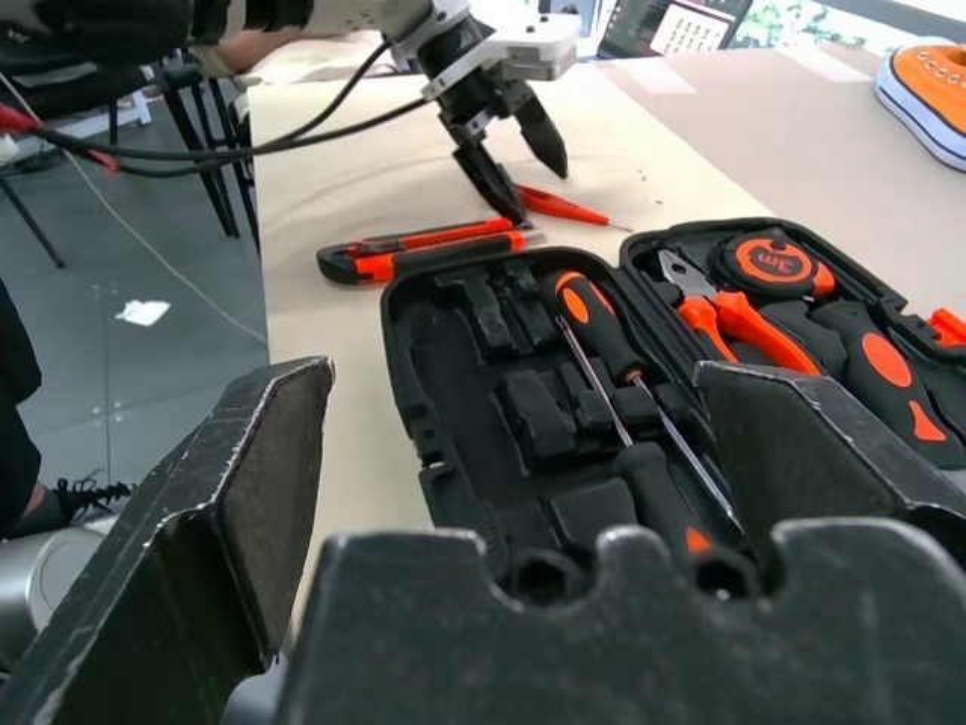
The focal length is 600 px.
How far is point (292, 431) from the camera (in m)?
0.080
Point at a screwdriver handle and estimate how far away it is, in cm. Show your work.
Position in the image: (571, 293)
Endpoints: (579, 339), (613, 311)
Apparent span = √((613 - 579)² + (339 - 311)²) = 44 px
True span ≈ 2.5 cm
Depth = focal length · true span / apparent span = 600 · 2.5 / 44 = 34.1 cm
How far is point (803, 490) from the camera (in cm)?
7.2
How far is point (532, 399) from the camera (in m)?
0.284
